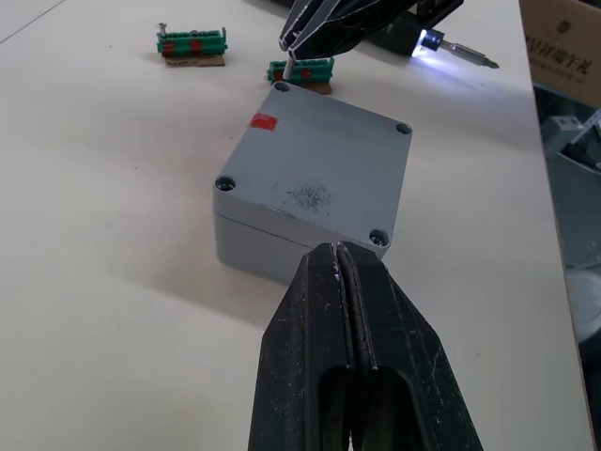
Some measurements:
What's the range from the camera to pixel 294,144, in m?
About 0.162 m
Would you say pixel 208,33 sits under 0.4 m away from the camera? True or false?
True
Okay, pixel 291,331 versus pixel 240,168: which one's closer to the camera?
Pixel 291,331
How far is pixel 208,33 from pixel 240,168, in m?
About 0.169 m
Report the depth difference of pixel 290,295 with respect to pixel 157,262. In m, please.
About -0.108 m
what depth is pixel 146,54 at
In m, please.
About 0.273 m
